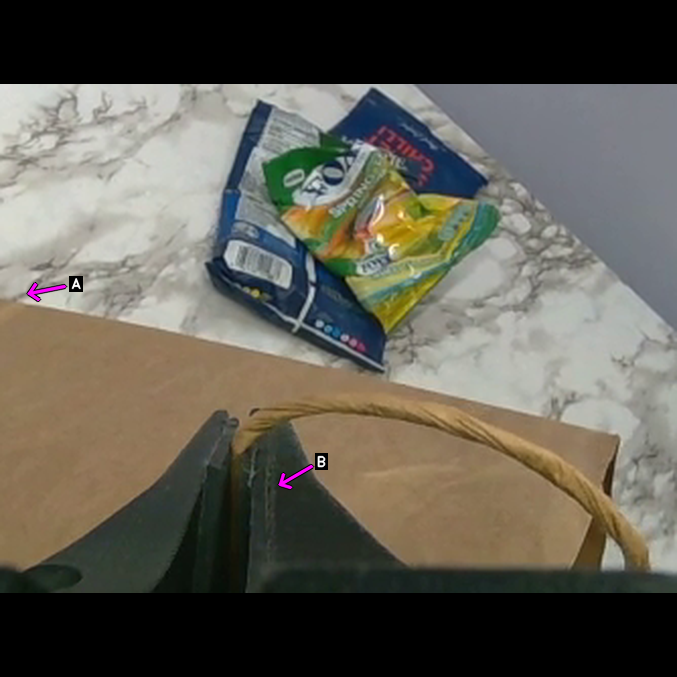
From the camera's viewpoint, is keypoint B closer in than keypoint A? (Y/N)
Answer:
Y.
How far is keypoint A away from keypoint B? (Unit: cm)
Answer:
About 43.3 cm.
